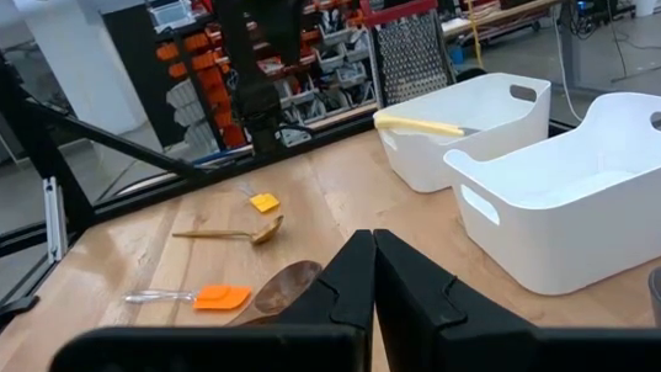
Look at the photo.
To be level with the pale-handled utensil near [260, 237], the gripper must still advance 33 centimetres.
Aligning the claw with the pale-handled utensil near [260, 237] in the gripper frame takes 10 centimetres left and 18 centimetres down.
